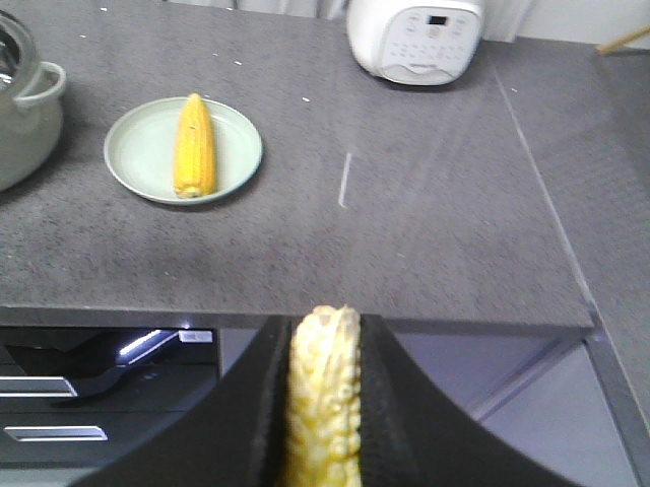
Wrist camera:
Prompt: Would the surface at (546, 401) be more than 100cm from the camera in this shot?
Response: No

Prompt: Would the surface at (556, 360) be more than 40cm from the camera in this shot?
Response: Yes

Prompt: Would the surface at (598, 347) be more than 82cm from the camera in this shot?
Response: No

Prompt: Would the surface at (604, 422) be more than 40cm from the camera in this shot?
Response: Yes

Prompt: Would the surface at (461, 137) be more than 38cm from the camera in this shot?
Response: Yes

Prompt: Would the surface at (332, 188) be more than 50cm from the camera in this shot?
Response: Yes

